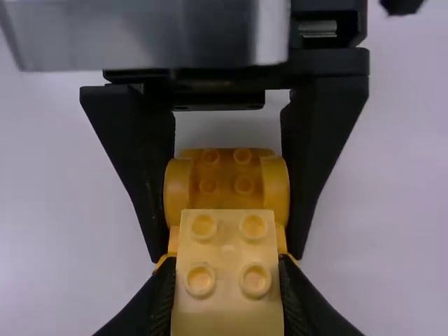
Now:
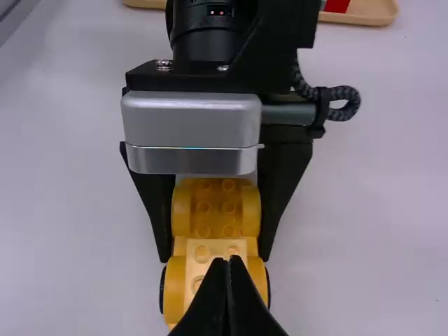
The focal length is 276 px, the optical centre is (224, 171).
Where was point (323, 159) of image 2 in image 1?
[366, 125]
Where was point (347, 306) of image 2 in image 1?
[419, 323]
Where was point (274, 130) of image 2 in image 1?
[309, 54]
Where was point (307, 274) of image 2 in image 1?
[356, 275]
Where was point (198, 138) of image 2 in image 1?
moved
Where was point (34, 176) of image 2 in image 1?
[3, 157]
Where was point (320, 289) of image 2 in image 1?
[376, 297]
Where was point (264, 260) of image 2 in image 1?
[297, 258]
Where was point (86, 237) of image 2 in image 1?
[60, 230]
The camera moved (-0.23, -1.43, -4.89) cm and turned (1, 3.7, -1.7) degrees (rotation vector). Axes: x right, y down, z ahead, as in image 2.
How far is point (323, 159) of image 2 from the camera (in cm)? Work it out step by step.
Same point in image 1: (366, 125)
Lens distortion: small
With the camera's turn undone = (366, 125) rotated by (-1, -3.7, 1.7) degrees = (345, 135)
Parallax in y = 135 - 159 = -24 px
Pixels from centre = 135 - 171 = -36 px
Depth = (focal length * move down - pixels from centre * move ahead) / parallax = (276 * (-1.43) - (-36) * (-4.89)) / (-24) = (-394.68 - 176.04) / (-24) = -570.72 / (-24) = 23.8 cm
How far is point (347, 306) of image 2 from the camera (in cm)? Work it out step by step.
Same point in image 1: (419, 323)
Lens distortion: small
With the camera's turn undone = (419, 323) rotated by (-1, -3.7, 1.7) degrees = (391, 328)
Parallax in x = 391 - 347 = 44 px
Pixels from centre = 391 - 224 = 167 px
Depth = (focal length * move right - pixels from centre * move ahead) / parallax = (276 * (-0.23) - 167 * (-4.89)) / 44 = (-63.48 - (-816.63)) / 44 = 753.15 / 44 = 17.1 cm
